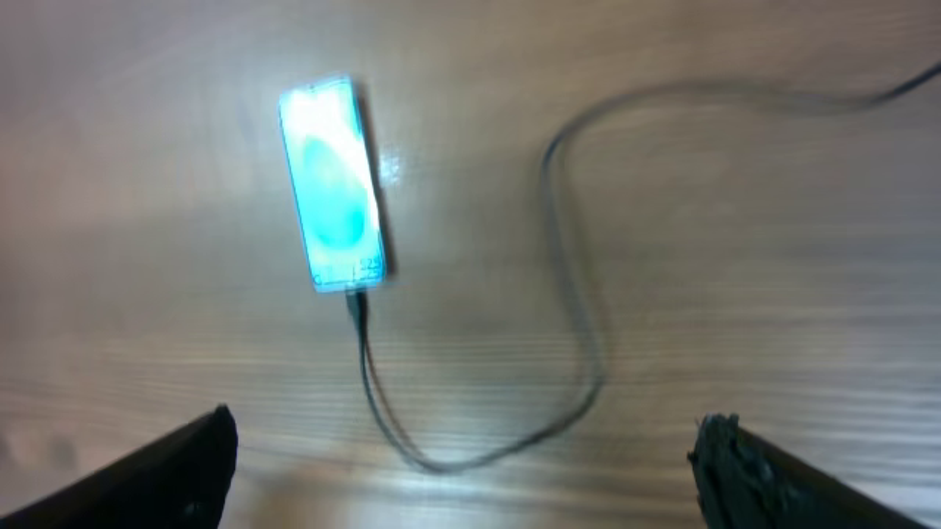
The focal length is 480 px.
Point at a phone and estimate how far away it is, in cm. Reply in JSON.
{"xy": [318, 108], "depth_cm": 34.5}
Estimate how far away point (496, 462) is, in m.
0.353
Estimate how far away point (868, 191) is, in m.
0.254
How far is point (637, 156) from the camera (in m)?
0.289
